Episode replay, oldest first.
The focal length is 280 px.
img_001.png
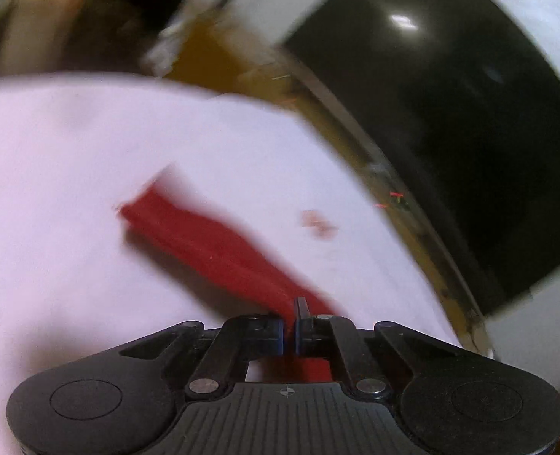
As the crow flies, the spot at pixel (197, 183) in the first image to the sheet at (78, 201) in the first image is 77 mm.
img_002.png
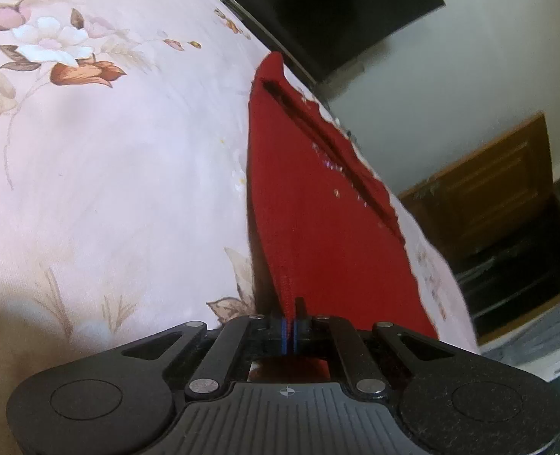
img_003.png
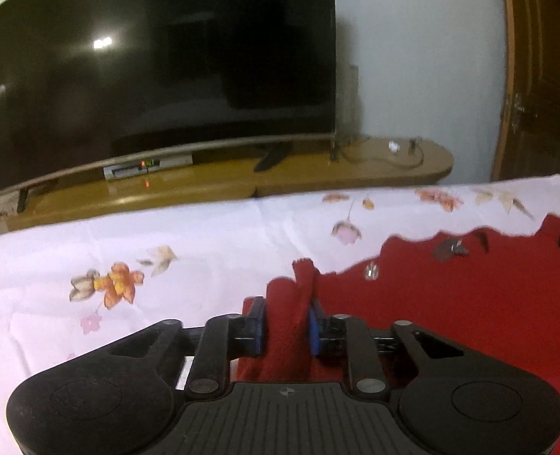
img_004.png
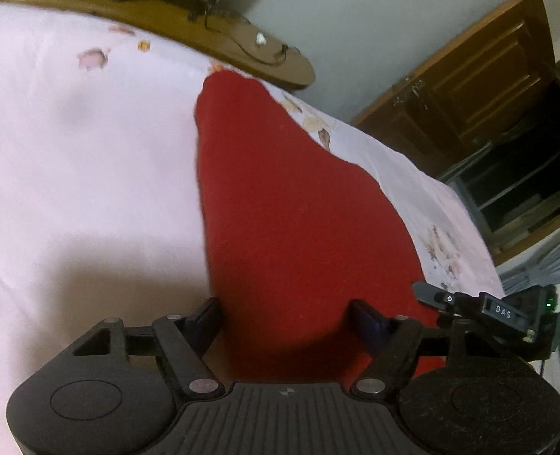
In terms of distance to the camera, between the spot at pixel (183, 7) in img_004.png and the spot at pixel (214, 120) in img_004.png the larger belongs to the spot at pixel (183, 7) in img_004.png.
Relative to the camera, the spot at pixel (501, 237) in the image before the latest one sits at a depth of 232 mm.
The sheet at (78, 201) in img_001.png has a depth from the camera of 107 mm.
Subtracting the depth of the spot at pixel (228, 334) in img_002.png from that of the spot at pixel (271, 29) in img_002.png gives 799 mm.
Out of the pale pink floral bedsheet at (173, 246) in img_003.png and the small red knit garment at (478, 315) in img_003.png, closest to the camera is the small red knit garment.
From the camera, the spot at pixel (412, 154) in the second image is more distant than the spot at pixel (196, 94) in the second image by 1367 mm.
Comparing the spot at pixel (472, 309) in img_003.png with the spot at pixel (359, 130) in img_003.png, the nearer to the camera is the spot at pixel (472, 309) in img_003.png.
